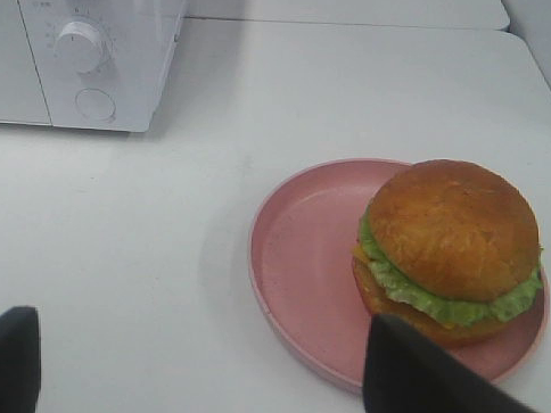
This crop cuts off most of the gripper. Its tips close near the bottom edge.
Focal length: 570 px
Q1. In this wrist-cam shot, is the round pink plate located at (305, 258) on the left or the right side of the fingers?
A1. Right for the round pink plate located at (305, 258).

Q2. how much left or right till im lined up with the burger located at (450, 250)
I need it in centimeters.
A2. From here, 13.1 cm to the right.

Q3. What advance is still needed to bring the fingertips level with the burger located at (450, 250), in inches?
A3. Still 7.3 in.

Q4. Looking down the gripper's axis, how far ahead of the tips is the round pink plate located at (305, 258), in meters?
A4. Still 0.288 m.

